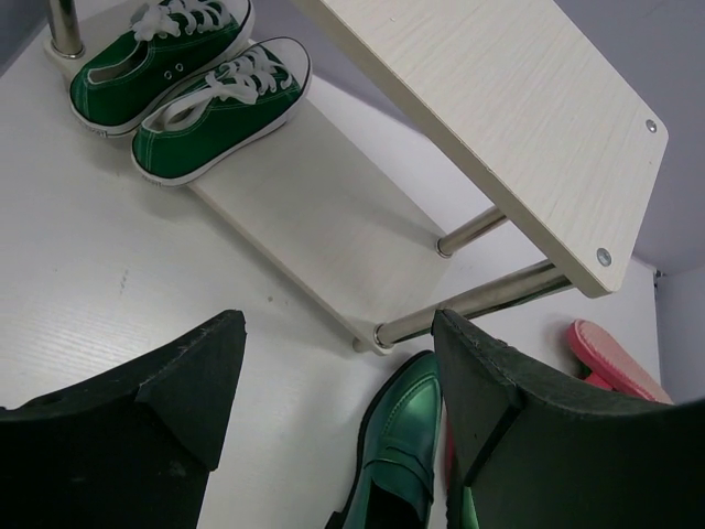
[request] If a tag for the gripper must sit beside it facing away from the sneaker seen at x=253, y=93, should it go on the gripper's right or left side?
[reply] right
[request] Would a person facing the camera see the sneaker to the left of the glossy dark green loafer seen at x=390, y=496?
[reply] no
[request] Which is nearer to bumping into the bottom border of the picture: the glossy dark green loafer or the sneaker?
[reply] the glossy dark green loafer
